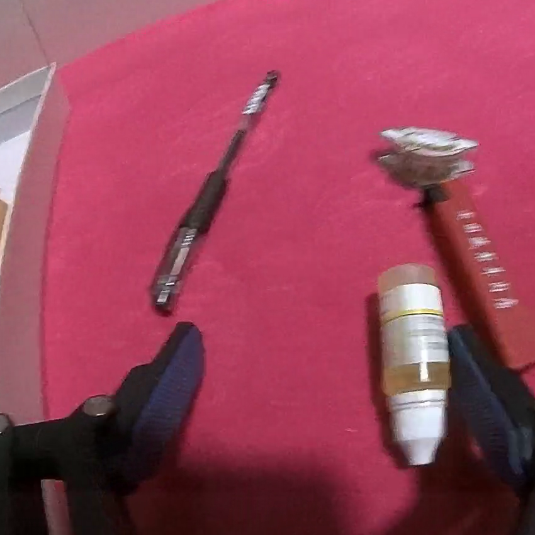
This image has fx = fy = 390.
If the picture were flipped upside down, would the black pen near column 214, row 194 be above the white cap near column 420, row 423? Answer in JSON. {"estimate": "no"}
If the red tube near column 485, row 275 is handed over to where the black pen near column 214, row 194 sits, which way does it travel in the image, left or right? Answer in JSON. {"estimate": "left"}
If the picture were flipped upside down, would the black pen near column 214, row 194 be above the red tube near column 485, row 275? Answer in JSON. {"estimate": "no"}
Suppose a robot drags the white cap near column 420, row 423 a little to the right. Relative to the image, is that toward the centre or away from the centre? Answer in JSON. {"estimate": "away from the centre"}
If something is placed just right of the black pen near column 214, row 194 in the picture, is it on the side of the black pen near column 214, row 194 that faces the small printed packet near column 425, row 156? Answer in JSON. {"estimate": "yes"}
